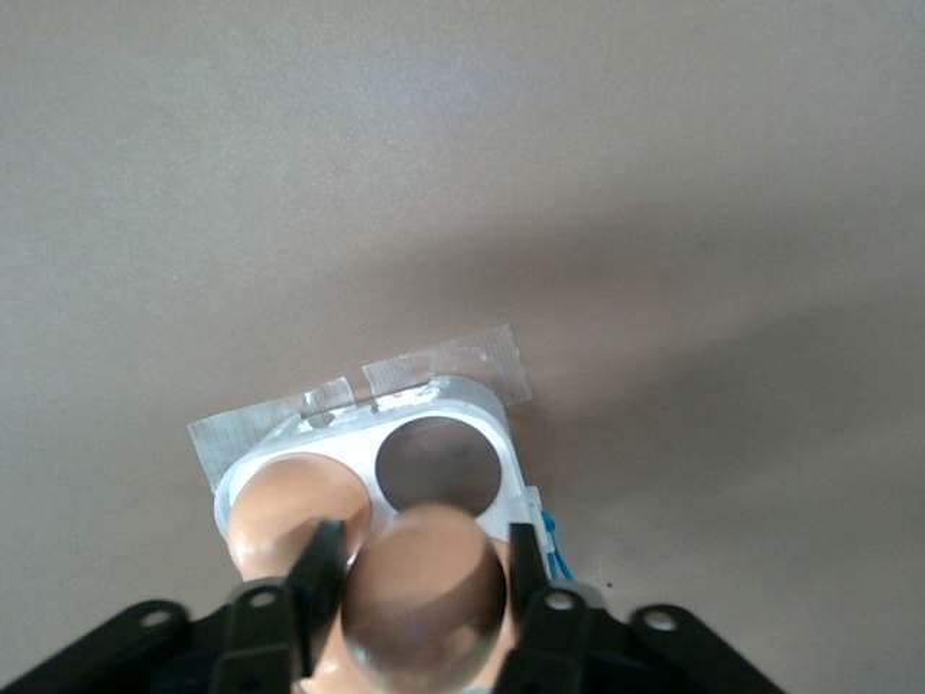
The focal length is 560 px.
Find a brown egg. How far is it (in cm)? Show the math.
Position in the image: (425, 593)
Endpoints: (347, 584), (502, 615)
Size in pixels = √((502 - 347)² + (615 - 584)²) = 158 px
Physical size ≈ 4.1 cm
Distance = focal length · physical size / size in pixels = 560 · 4.1 / 158 = 14.5 cm
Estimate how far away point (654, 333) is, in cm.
20.0
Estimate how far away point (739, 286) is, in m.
0.20
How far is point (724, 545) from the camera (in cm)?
22.1
